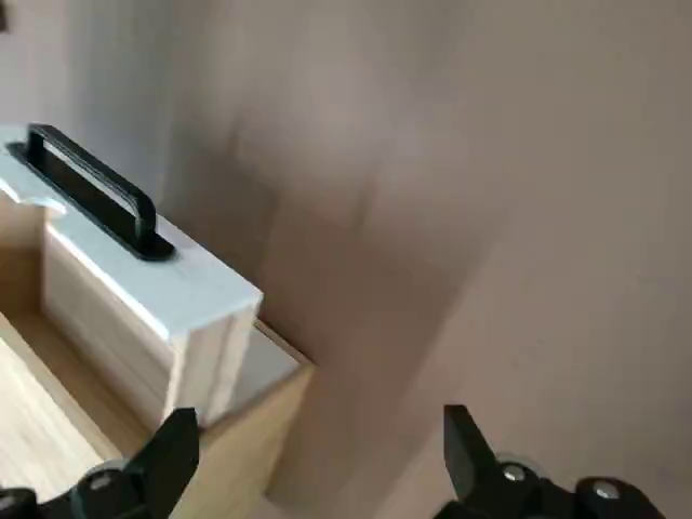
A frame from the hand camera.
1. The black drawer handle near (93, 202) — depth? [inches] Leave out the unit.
12.5
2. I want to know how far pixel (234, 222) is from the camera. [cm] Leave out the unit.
46.3
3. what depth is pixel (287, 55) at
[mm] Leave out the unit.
371
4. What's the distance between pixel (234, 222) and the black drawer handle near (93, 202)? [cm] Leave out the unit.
16.1
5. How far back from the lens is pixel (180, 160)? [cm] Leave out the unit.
48.7
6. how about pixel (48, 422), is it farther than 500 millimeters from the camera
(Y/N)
N
